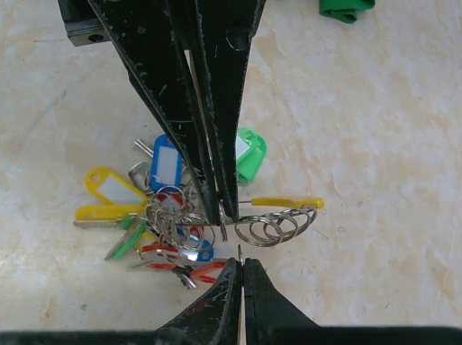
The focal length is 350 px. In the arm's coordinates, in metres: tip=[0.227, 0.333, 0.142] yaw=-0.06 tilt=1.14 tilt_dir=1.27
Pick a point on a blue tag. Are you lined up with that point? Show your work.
Blue tag: at (166, 166)
Spot straight below the gripper: (167, 277)
Error right in the picture ≈ -0.008 m
Error up in the picture ≈ 0.083 m
Picture right, in the arm's axes = (cos(yaw), sin(yaw)) = (cos(-0.06), sin(-0.06)) = (0.998, -0.060)
Picture up, in the arm's axes = (-sin(yaw), cos(yaw)) = (0.060, 0.998)
Move = error right × picture right + error up × picture up = -0.008 × (0.998, -0.060) + 0.083 × (0.060, 0.998) = (-0.003, 0.083) m
Goal = tip + move = (0.227, 0.333) + (-0.003, 0.083) = (0.224, 0.416) m
Distance to move = √((-0.003)² + 0.083²) = 0.083 m
Lined up (within 0.02 m)? 0.083 ≥ 0.02, so no
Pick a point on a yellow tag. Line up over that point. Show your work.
Yellow tag: at (104, 183)
Spot straight below the gripper: (167, 277)
Error right in the picture ≈ -0.049 m
Error up in the picture ≈ 0.065 m
Picture right, in the arm's axes = (cos(yaw), sin(yaw)) = (cos(-0.06), sin(-0.06)) = (0.998, -0.060)
Picture up, in the arm's axes = (-sin(yaw), cos(yaw)) = (0.060, 0.998)
Move = error right × picture right + error up × picture up = -0.049 × (0.998, -0.060) + 0.065 × (0.060, 0.998) = (-0.045, 0.068) m
Goal = tip + move = (0.227, 0.333) + (-0.045, 0.068) = (0.182, 0.401) m
Distance to move = √((-0.045)² + 0.068²) = 0.082 m
Lined up before moving (within 0.02 m)? 0.082 ≥ 0.02, so no
